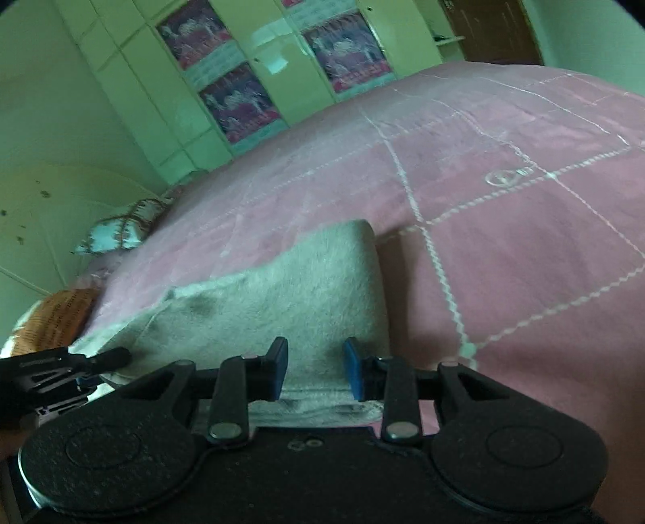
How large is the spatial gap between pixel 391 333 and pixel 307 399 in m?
0.07

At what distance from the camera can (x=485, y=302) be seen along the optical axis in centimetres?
17.0

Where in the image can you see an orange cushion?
[56,318]

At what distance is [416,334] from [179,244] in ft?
2.00

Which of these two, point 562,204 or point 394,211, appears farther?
point 394,211

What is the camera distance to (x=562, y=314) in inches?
5.15

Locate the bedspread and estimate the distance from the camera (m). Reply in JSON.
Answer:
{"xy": [503, 250], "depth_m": 0.191}

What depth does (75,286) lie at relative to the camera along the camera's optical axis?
2.703 ft

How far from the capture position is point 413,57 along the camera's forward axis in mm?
1398

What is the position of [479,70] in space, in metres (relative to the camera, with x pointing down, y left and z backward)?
(-0.594, -0.473, -0.623)

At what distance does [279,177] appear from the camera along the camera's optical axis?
0.61 metres

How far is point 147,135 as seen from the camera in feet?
5.62

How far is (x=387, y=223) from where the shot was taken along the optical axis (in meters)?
0.30

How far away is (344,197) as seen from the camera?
39.8 centimetres

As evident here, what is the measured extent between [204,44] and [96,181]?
1.05 meters

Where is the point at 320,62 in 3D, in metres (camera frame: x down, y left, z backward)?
(-1.265, -0.025, -1.461)

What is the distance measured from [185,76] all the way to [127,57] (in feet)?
1.68

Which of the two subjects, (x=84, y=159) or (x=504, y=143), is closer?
(x=504, y=143)

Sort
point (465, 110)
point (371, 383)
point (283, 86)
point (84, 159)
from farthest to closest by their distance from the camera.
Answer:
point (283, 86) > point (84, 159) > point (465, 110) > point (371, 383)

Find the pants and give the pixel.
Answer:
[290, 290]
